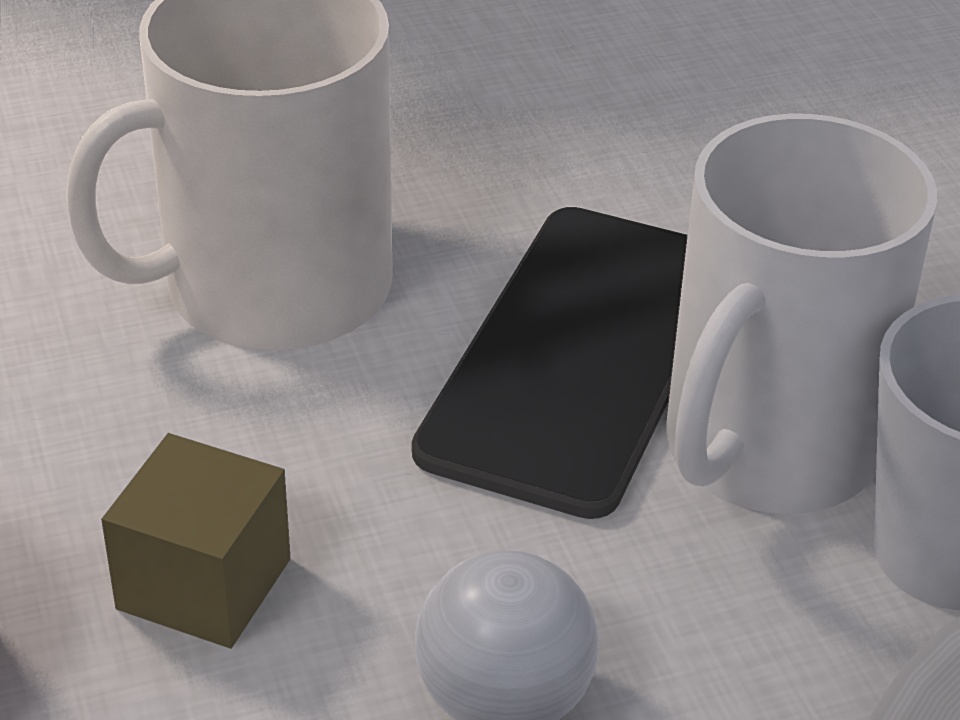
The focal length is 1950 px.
Query: What depth does the camera see the mug at (792, 307) at?
Result: Approximately 60.3 cm.
Query: The phone at (565, 368) and the cube at (198, 539): which one is nearer to the camera?
Result: It looks like the cube is nearer.
Query: Looking at this photo, is the spot at (283, 300) or the ball at (506, 639) farther from where the picture was taken?
Result: The spot at (283, 300) is further away.
Query: Pick the nearer of the spot at (306, 243) and the spot at (557, 671).
Result: Pretty sure it's the spot at (557, 671).
Query: Along the viewing direction, how far away is the spot at (625, 63)?
Result: Maybe 86.9 cm.
Query: I want to know how far the spot at (918, 256) is from the camera.
Result: It's roughly 60.8 cm from the lens.
Query: Could you check if the spot at (469, 321) is closer to the camera than 42 cm? Return a boolean.
Result: false
